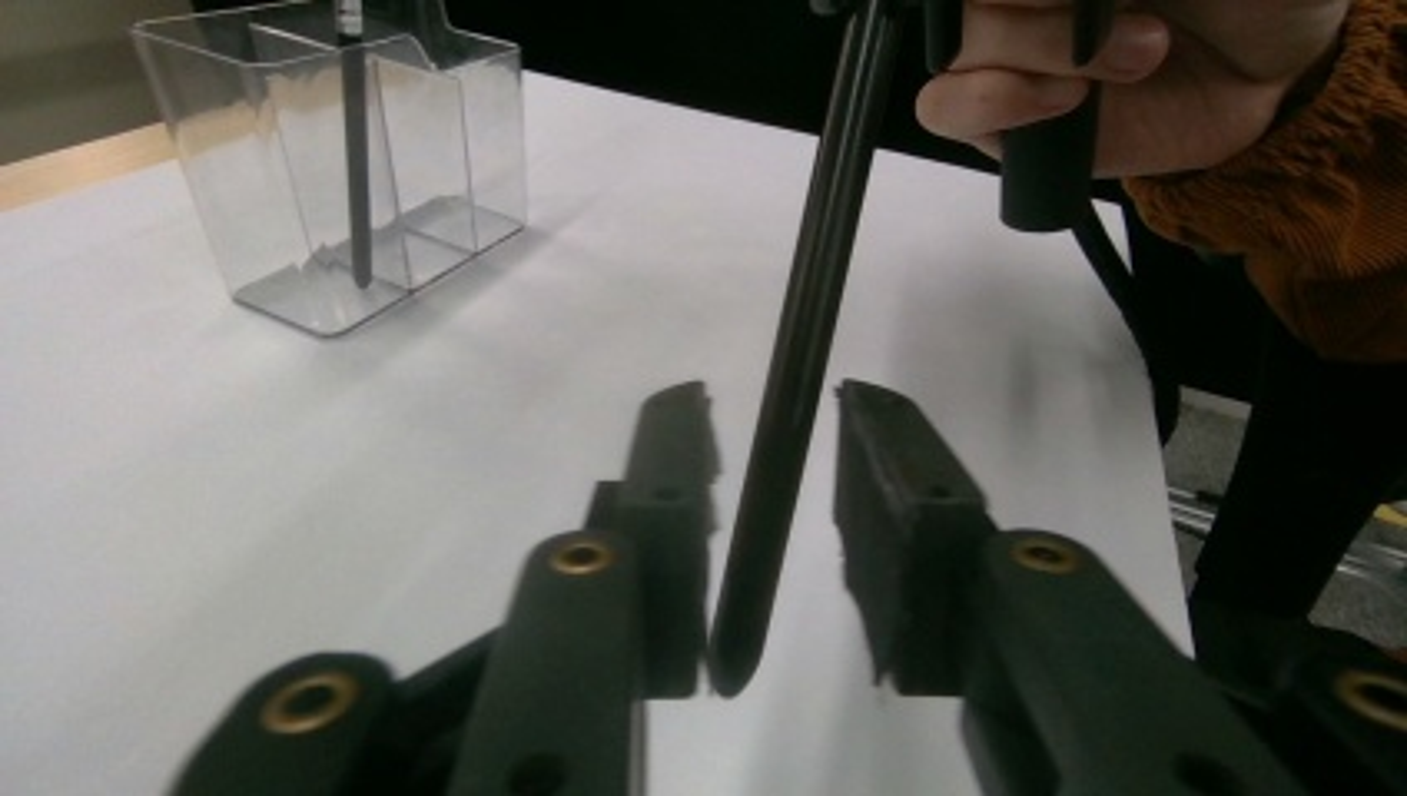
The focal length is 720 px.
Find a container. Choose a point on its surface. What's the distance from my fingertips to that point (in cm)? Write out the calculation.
Where the fingertips would meet: at (766, 447), depth: about 11.4 cm
Container: at (333, 150), depth: about 24.2 cm
Forward = object depth - fingertip depth = 24.2 - 11.4 = 12.8 cm
Right of the fingertips: about -13.5 cm
Down from the fingertips: about -9.2 cm
Distance = sqrt(forward^2 + right^2 + down^2) = sqrt(12.8^2 + (-13.5)^2 + (-9.2)^2) = 20.8 cm
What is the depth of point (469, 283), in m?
0.32
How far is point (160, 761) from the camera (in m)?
0.15
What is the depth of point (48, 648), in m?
0.17
